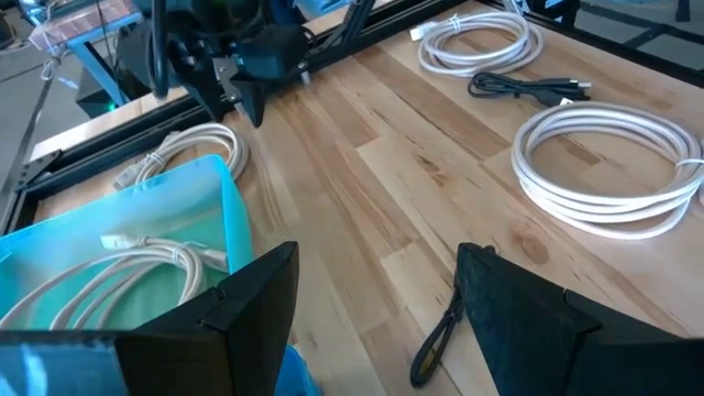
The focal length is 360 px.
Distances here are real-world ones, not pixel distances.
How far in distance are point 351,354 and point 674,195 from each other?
26.7 centimetres

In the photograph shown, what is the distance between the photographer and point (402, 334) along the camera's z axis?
26.8cm

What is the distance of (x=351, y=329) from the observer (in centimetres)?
28.0

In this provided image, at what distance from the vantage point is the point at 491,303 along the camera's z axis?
0.283ft

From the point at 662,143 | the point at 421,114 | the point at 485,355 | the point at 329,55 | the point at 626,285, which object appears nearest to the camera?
the point at 485,355

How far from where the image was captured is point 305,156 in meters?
0.43

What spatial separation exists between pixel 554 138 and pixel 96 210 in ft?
1.54

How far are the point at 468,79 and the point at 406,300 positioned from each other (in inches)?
12.29

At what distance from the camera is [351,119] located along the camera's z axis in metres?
0.46

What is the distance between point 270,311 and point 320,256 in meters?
0.26

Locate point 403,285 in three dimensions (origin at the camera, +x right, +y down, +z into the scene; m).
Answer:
(0.040, 0.070, 0.294)

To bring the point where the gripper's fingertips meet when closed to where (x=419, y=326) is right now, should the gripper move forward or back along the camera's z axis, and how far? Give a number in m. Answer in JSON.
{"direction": "forward", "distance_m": 0.159}

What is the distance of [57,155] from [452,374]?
0.62m

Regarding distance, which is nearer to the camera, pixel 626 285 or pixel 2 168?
pixel 626 285

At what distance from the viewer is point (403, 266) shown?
0.30m

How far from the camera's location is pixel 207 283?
33.4cm

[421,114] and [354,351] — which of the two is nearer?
[354,351]

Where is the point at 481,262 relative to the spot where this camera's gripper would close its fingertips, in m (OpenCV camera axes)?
(0.022, -0.003, -0.019)

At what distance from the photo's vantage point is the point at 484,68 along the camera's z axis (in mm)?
449

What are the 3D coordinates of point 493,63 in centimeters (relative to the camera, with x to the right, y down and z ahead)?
(17.4, -17.3, 44.3)

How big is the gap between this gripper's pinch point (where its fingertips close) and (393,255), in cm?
20.9

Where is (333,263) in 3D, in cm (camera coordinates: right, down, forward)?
(-1.9, 5.7, 32.4)

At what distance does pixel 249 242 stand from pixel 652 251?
339 millimetres

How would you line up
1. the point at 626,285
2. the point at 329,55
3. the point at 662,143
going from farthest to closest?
the point at 329,55 → the point at 662,143 → the point at 626,285

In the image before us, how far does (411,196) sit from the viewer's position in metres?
0.35

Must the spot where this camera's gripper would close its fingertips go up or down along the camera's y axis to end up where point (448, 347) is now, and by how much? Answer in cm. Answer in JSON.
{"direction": "down", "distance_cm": 8.6}

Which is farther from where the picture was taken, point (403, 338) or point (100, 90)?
point (100, 90)
